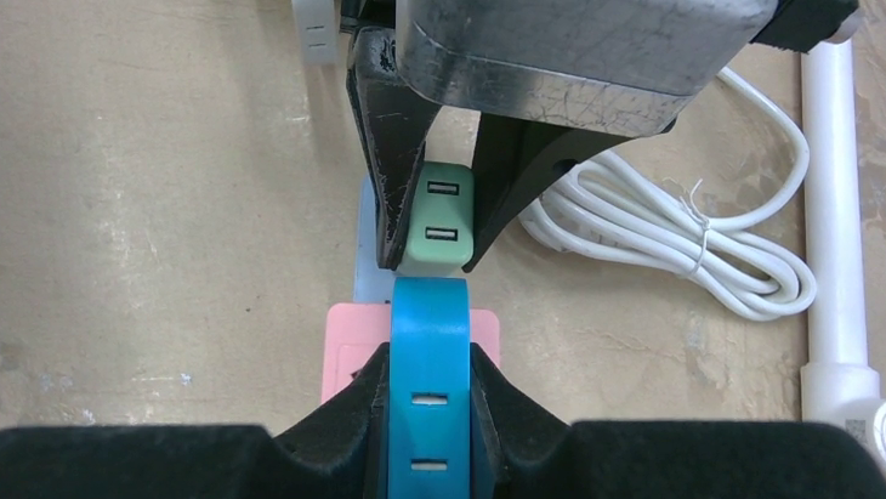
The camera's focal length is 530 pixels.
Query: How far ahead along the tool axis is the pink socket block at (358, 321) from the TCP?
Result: Approximately 2.2 cm.
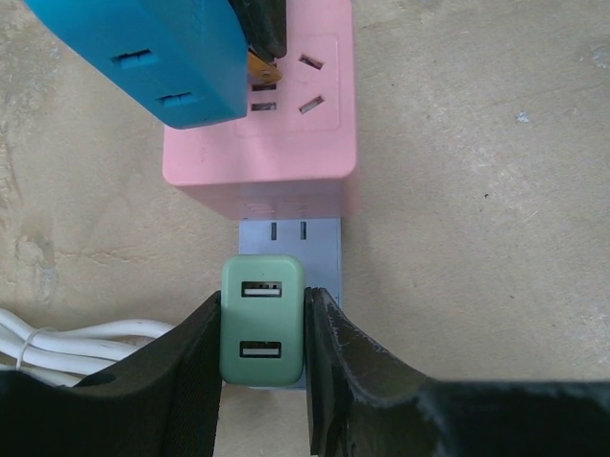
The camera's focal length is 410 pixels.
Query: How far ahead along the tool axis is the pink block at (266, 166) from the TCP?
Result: Approximately 1.3 cm.
